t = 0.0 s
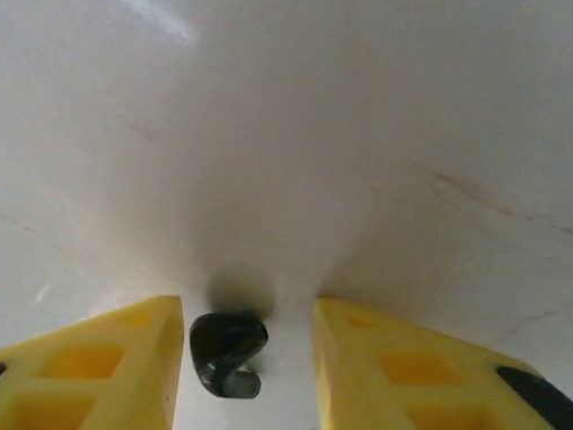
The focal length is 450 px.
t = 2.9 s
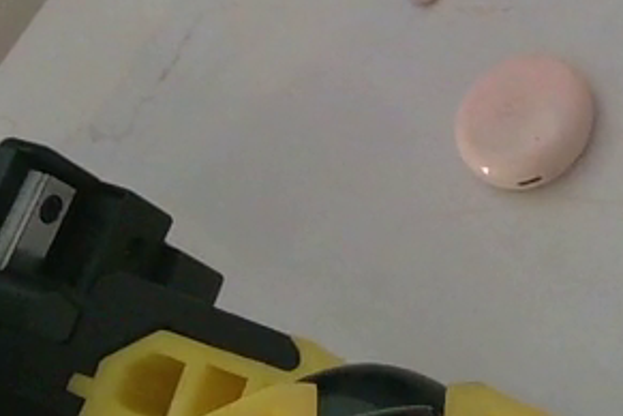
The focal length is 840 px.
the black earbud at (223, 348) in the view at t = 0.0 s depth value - 4 in
